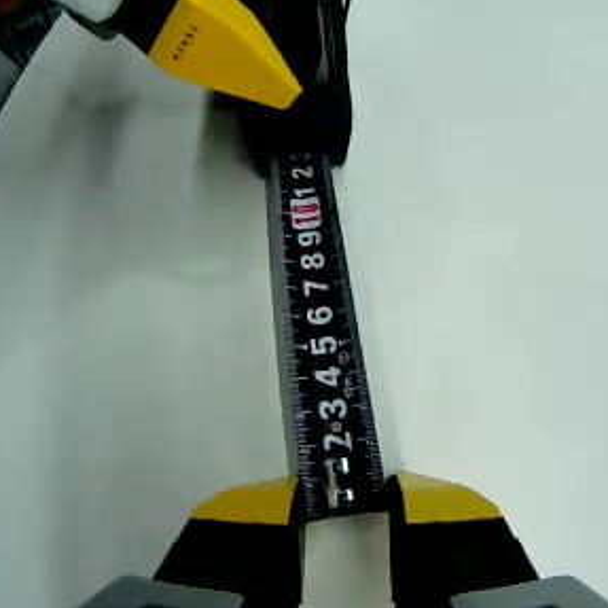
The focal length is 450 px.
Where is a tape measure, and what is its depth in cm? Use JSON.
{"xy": [327, 401], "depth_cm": 12.3}
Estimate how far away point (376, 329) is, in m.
0.149
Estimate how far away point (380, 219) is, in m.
0.171
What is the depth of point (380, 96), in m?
0.206
